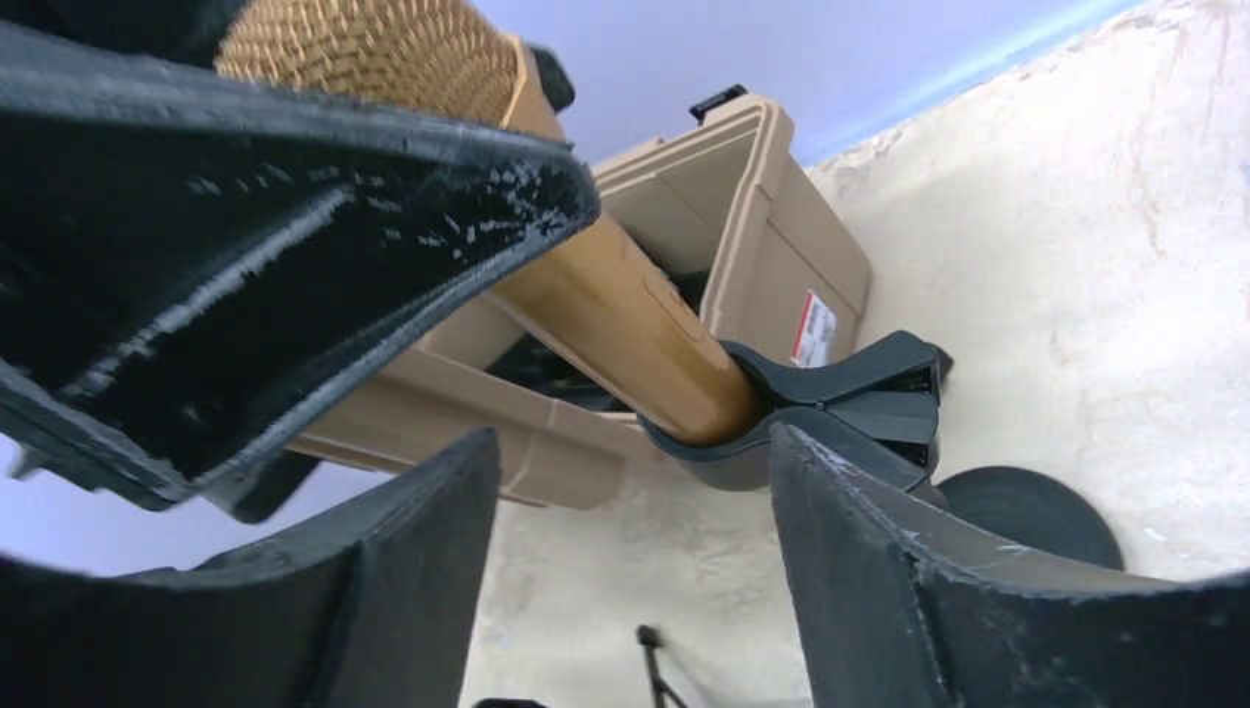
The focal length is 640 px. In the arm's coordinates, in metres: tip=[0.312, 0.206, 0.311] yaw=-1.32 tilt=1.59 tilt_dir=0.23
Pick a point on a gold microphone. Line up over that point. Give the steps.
Gold microphone: at (621, 317)
Where the gripper would land: below the image
Gap right in the image ≈ 0.015 m
Gap up in the image ≈ 0.028 m
Image right, in the arm's axes = (cos(yaw), sin(yaw)) = (cos(-1.32), sin(-1.32)) = (0.248, -0.969)
Image up, in the arm's axes = (-sin(yaw), cos(yaw)) = (0.969, 0.248)
Move = gap right × image right + gap up × image up = 0.015 × (0.248, -0.969) + 0.028 × (0.969, 0.248) = (0.031, -0.008) m
Target = tip + move = (0.312, 0.206) + (0.031, -0.008) = (0.343, 0.198) m
Distance to move = √(0.031² + (-0.008)²) = 0.032 m
Lined up already (within 0.02 m)? 0.032 ≥ 0.02, so no
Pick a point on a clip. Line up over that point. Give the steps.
Clip: at (826, 406)
Where the gripper would land: below the image
Gap right in the image ≈ 0.027 m
Gap up in the image ≈ 0.042 m
Image right, in the arm's axes = (cos(yaw), sin(yaw)) = (cos(-1.32), sin(-1.32)) = (0.248, -0.969)
Image up, in the arm's axes = (-sin(yaw), cos(yaw)) = (0.969, 0.248)
Move = gap right × image right + gap up × image up = 0.027 × (0.248, -0.969) + 0.042 × (0.969, 0.248) = (0.047, -0.016) m
Target = tip + move = (0.312, 0.206) + (0.047, -0.016) = (0.359, 0.190) m
Distance to move = √(0.047² + (-0.016)²) = 0.050 m
Lined up already (within 0.02 m)? 0.050 ≥ 0.02, so no
